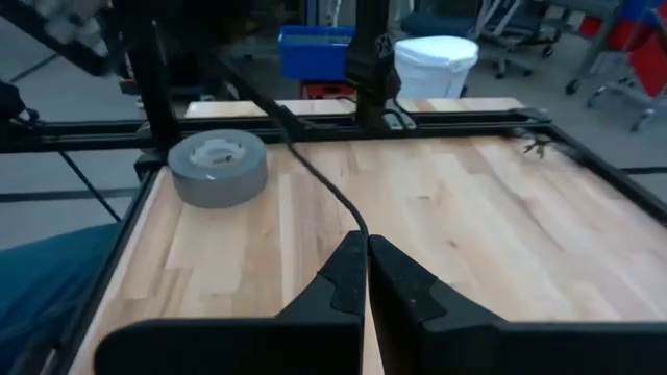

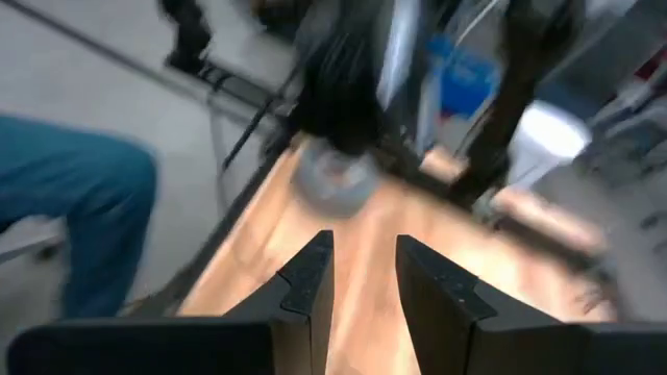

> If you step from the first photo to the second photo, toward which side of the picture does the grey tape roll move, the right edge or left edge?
right edge
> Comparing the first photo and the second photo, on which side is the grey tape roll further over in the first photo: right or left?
left
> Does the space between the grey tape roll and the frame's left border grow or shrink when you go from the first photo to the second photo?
grow
